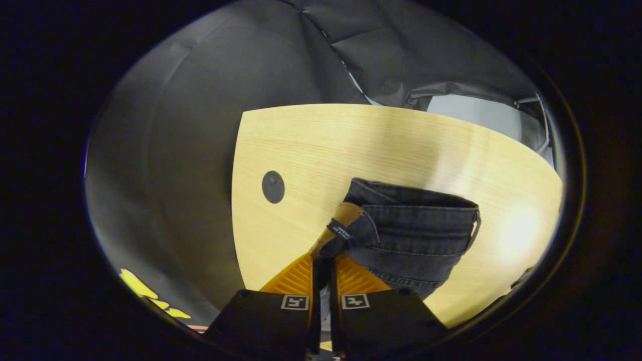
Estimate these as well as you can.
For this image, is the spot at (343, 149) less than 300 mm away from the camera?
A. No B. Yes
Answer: B
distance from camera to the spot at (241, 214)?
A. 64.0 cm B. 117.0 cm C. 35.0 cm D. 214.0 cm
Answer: C
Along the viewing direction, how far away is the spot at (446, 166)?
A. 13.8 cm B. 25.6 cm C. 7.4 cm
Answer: A
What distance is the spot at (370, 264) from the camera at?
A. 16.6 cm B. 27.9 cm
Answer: A
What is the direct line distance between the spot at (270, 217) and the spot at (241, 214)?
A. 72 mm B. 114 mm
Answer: B
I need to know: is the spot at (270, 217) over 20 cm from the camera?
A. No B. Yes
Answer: B
